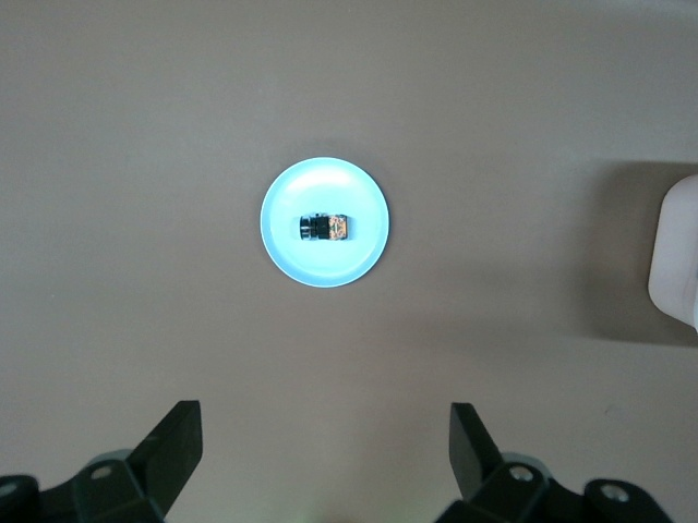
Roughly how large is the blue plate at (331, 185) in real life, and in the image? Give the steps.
True span ≈ 18.6 cm
Opposite edges: (325, 158), (325, 287)
Span in pixels = 287 - 158 = 129 px
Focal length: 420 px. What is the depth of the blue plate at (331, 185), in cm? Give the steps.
Distance = focal length × true span / span in pixels = 420 × 18.6 / 129 = 60.6 cm
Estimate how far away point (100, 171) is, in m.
0.64
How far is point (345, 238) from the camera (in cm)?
61.0
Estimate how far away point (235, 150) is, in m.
0.62
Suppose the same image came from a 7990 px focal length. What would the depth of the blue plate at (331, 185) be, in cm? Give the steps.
Distance = focal length × true span / span in pixels = 7990 × 18.6 / 129 = 1152.0 cm
